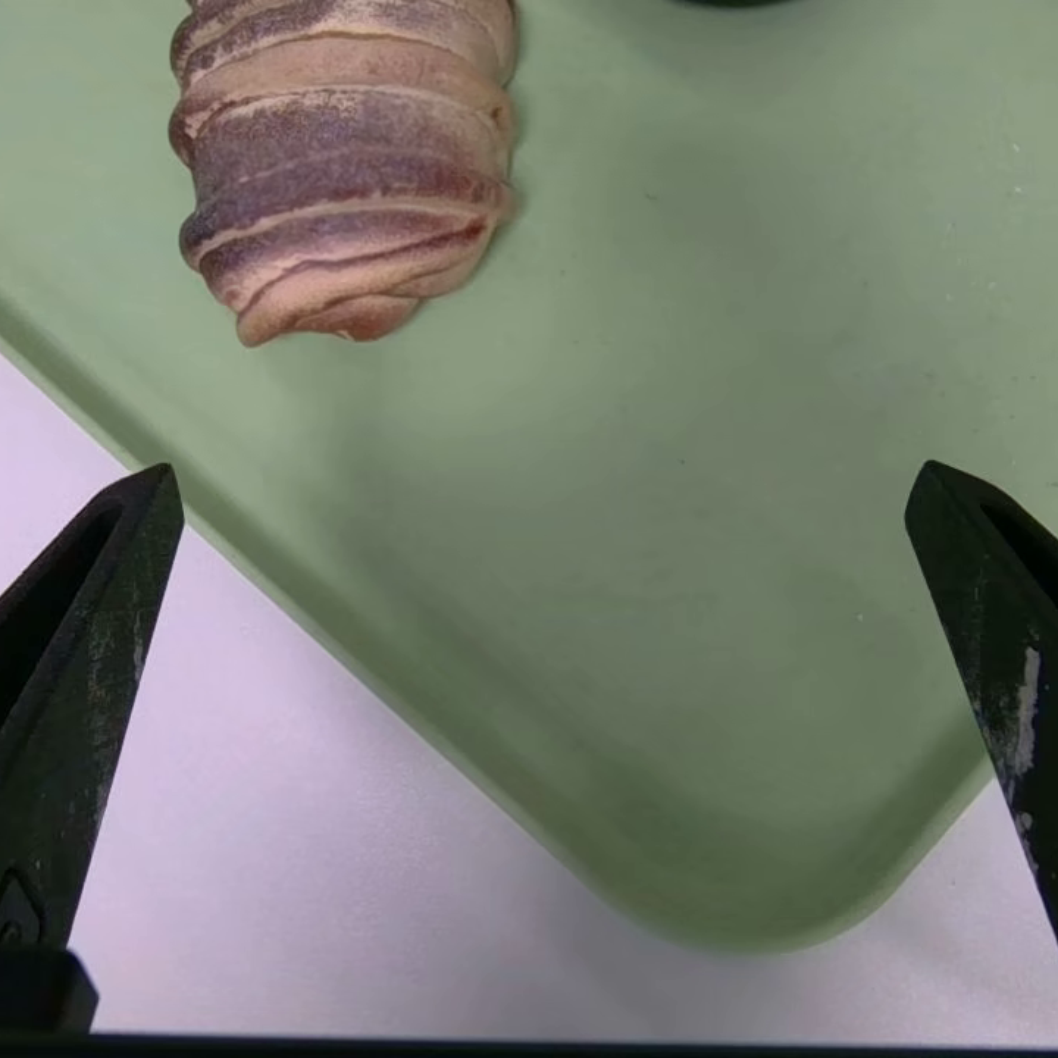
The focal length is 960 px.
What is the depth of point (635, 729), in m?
0.18
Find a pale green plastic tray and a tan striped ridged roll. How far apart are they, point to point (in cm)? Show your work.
Pale green plastic tray: pixel (976, 232), depth ≈ 18.2 cm
Tan striped ridged roll: pixel (343, 122), depth ≈ 16.9 cm
Difference across the image ≈ 12.1 cm
Depth difference = 18.2 - 16.9 = 1.3 cm
Total distance = √(difference across the image² + depth difference²) = √(12.1² + 1.3²) = 12.2 cm
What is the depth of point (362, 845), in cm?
19.6
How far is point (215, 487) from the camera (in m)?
0.21
